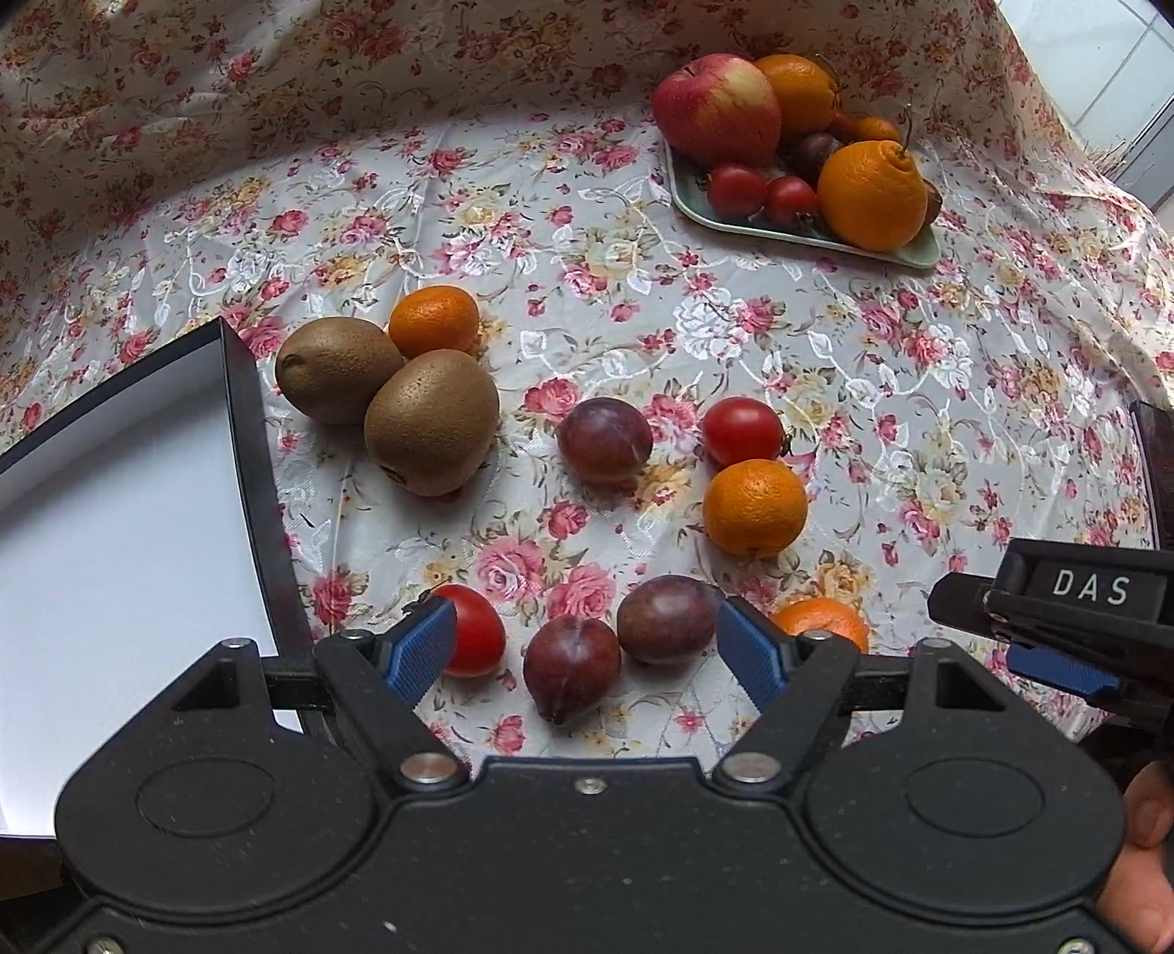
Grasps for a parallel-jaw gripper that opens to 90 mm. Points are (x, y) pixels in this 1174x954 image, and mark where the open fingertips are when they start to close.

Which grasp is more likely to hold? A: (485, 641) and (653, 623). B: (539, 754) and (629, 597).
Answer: B

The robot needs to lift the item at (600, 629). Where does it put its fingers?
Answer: [[573, 745], [574, 592]]

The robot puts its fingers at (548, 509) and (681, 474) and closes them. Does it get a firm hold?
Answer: No

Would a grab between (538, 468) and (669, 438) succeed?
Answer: Yes

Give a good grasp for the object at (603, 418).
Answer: [[536, 433], [672, 465]]

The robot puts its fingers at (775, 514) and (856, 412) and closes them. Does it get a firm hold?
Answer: No

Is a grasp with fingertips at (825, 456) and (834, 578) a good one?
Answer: No

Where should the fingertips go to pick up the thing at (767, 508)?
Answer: [[701, 459], [785, 578]]

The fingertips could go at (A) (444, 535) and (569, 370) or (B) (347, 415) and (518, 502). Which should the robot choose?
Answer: B

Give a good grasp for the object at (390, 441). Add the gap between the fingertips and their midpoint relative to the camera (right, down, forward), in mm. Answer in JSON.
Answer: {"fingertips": [[381, 518], [503, 354]], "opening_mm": 85, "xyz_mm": [-60, -18, 215]}

